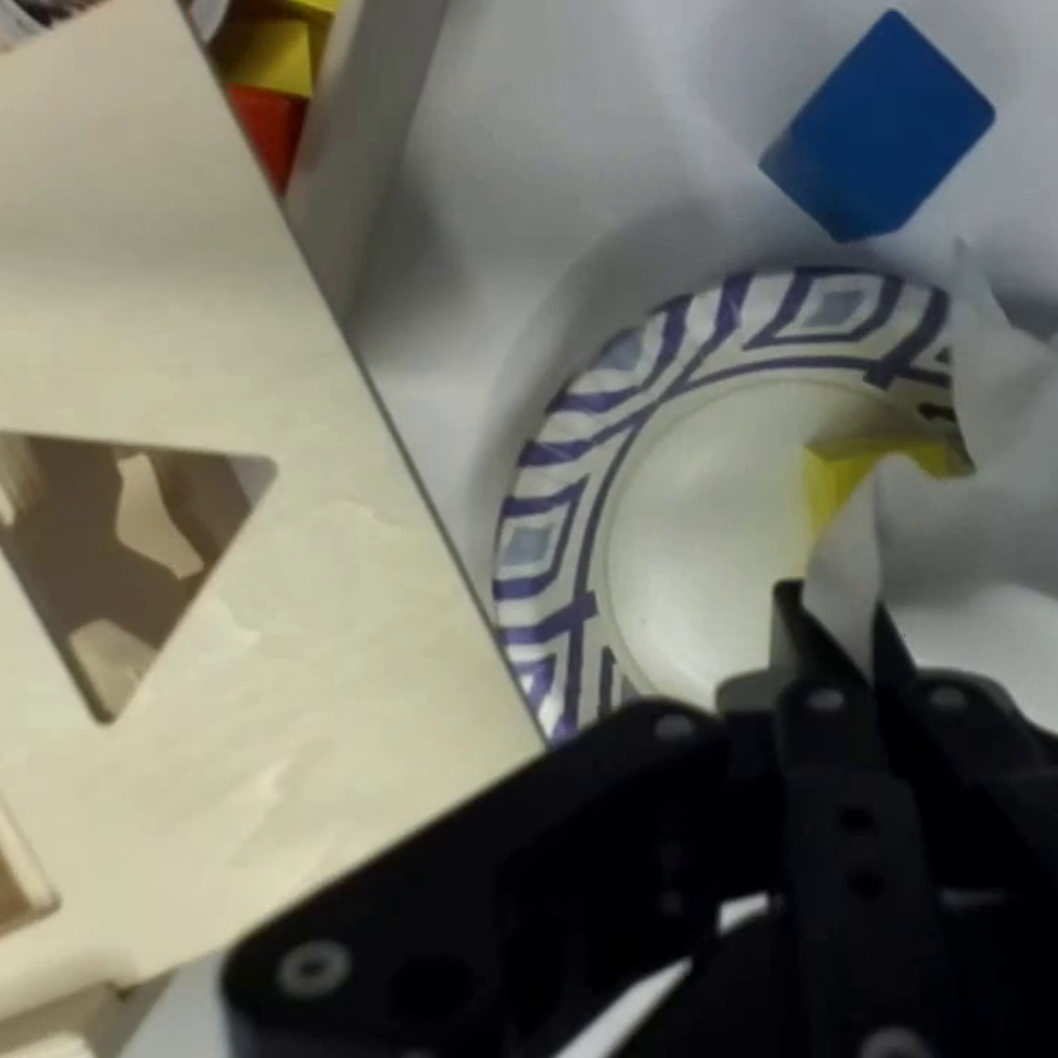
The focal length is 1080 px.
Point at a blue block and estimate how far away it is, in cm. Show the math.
Pixel: (892, 119)
Edge pixels: (821, 85), (935, 187)
Size in the image = sqrt((935 - 821)^2 + (187 - 85)^2) = 153 px
True size ≈ 3.2 cm
Depth = focal length * true size / size in the image = 1080 * 3.2 / 153 = 22.6 cm
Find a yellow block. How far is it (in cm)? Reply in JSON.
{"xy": [259, 49], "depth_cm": 24.2}
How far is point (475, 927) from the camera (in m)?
0.09
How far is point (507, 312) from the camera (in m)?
0.28
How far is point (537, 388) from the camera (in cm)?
28.5
